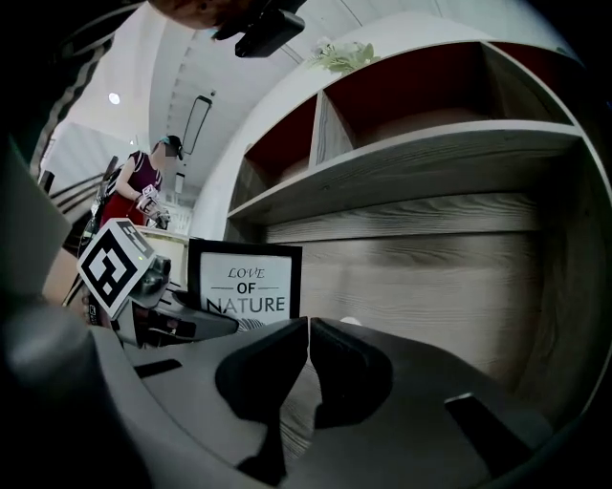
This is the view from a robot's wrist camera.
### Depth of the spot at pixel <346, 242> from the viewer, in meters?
About 0.266 m.

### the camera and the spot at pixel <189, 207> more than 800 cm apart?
no

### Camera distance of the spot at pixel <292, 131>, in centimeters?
It's roughly 31.1 cm from the lens.

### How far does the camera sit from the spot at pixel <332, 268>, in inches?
11.0 in from the camera.

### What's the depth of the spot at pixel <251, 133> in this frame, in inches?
Approximately 39.7 in.

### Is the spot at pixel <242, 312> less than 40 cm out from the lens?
yes

